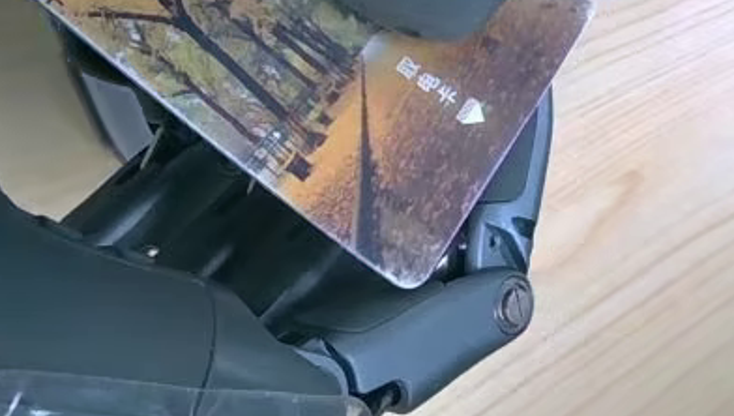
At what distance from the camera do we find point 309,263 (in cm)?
13.0

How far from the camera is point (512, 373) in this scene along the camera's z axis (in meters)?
0.273

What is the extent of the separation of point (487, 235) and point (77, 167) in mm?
130

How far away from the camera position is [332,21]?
0.392 feet

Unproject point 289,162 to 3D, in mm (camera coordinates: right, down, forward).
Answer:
(-11, -7, 117)

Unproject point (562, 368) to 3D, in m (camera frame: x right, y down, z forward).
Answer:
(0.069, 0.056, 0.282)

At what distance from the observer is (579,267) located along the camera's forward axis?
0.282m

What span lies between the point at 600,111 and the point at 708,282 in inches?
3.44

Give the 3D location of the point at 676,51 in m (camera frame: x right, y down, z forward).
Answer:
(0.118, -0.059, 0.292)

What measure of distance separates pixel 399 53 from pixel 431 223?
26 millimetres

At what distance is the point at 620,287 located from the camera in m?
0.290

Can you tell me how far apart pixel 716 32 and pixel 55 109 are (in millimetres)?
236

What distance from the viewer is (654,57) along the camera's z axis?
287mm

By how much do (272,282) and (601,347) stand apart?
191 mm

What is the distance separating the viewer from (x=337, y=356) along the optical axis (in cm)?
11.3

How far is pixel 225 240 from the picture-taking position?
0.134 metres

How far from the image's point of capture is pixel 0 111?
211 mm
